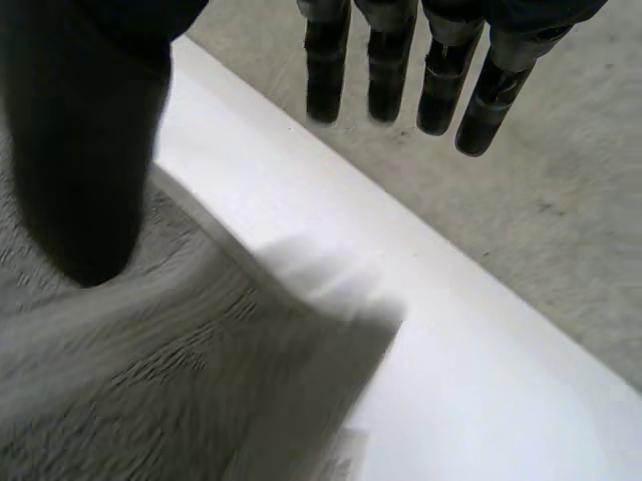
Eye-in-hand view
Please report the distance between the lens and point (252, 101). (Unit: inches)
Looks like 22.5 in.

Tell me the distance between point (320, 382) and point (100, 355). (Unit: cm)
Best guess: 15.1 cm.

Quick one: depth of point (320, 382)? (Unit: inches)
11.7 in from the camera.

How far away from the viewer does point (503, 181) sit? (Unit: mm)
495 mm from the camera.

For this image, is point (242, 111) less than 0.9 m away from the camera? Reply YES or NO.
YES

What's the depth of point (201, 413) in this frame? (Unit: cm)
24.6 cm.

